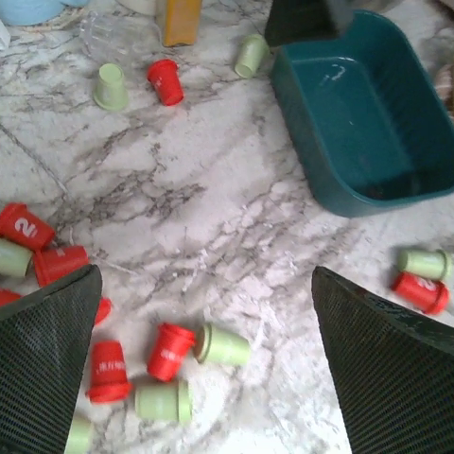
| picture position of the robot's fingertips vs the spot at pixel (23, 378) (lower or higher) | Higher |
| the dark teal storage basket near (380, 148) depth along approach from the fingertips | 10.8 in |
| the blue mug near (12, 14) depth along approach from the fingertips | 13.8 in |
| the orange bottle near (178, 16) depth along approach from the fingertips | 14.2 in |
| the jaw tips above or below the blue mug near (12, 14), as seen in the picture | Below |
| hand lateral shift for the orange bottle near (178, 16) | Left: 1.1 in |
